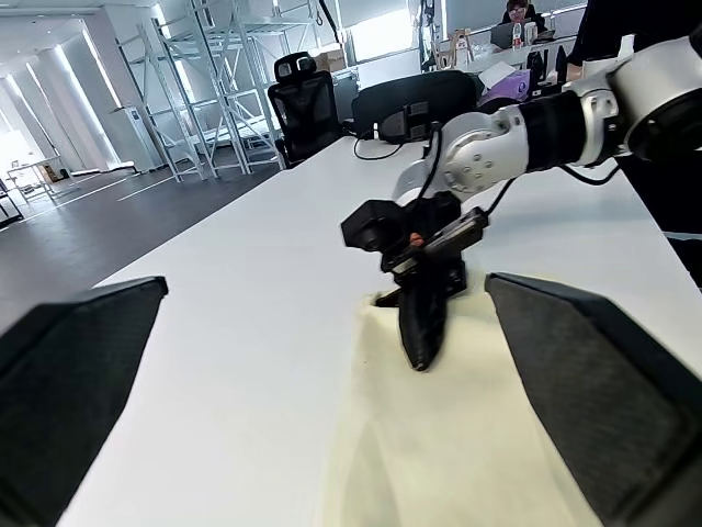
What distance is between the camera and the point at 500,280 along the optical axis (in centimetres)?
8.8

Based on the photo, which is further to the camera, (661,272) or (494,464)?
(661,272)

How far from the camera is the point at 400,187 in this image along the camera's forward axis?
357 mm

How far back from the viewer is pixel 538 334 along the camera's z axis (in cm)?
7.1

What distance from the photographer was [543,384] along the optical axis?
0.231ft

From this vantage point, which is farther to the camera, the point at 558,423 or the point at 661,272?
the point at 661,272

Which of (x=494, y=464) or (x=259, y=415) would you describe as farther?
(x=259, y=415)

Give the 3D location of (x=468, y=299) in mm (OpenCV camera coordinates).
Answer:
(115, 20, 321)

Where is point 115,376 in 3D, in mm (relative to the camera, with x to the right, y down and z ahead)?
(-52, 22, 73)

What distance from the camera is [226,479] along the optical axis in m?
0.23

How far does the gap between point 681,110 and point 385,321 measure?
0.956 ft

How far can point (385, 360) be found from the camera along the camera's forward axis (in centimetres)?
28.7

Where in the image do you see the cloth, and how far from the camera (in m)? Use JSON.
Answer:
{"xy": [461, 440], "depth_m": 0.212}

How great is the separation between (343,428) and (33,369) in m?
0.22

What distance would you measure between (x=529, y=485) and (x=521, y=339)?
0.15 metres

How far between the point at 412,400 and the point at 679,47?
35.2cm

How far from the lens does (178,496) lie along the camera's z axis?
0.22 m

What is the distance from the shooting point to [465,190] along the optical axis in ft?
1.11
